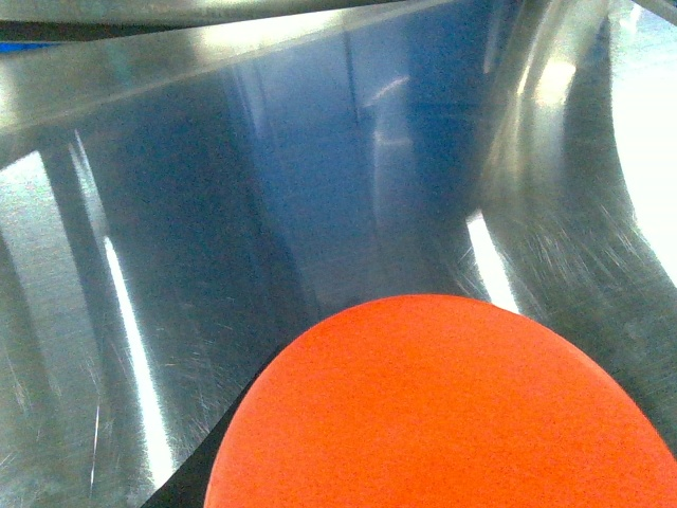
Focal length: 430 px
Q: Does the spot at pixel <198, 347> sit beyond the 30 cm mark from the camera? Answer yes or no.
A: No
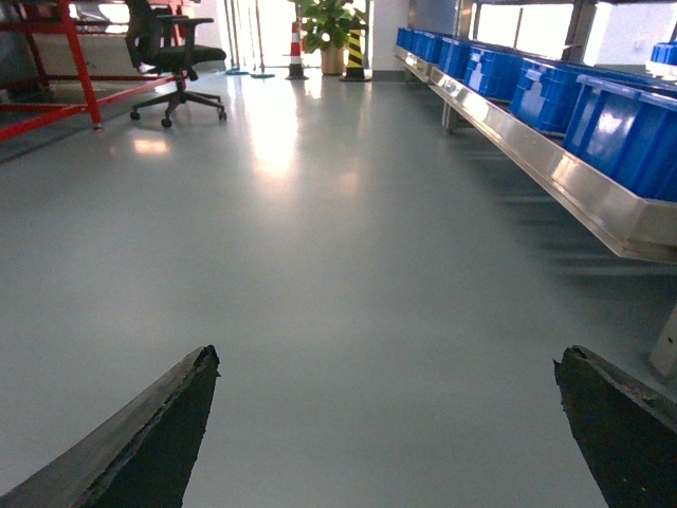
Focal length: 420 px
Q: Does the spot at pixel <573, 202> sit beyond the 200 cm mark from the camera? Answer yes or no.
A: No
